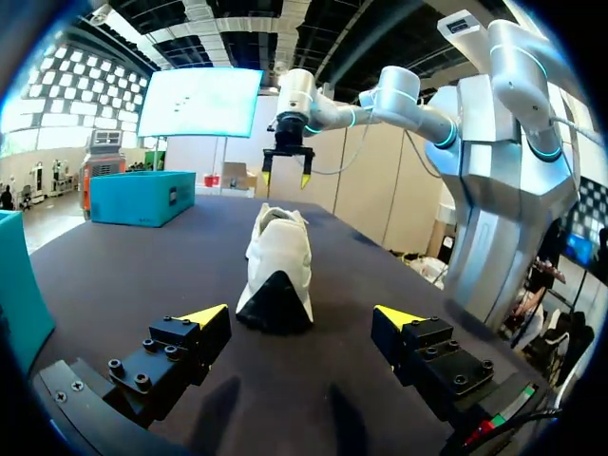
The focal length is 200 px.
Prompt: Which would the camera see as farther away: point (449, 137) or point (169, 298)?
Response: point (449, 137)

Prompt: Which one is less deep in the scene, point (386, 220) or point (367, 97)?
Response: point (367, 97)

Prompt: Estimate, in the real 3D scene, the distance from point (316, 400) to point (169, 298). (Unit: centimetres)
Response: 21.5 cm

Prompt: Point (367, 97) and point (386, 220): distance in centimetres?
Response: 206.3 cm

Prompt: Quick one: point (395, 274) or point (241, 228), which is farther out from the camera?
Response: point (241, 228)

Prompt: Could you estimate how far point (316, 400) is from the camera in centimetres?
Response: 12.6 cm

